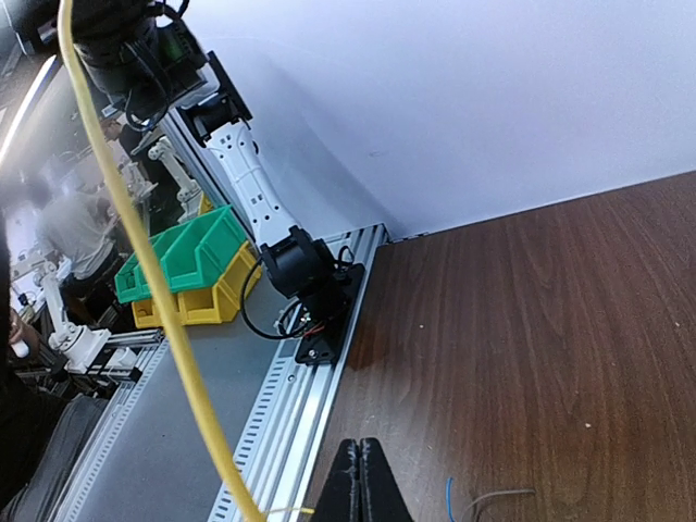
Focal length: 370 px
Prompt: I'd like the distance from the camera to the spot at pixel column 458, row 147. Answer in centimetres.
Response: 57.2

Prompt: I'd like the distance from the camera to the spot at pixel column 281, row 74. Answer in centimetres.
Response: 55.2

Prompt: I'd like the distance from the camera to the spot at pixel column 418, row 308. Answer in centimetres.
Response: 49.8

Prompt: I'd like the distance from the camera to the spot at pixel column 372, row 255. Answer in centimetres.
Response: 64.9

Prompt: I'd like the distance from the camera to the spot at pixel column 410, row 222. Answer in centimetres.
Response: 68.9

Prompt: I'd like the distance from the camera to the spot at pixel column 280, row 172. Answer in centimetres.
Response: 67.9

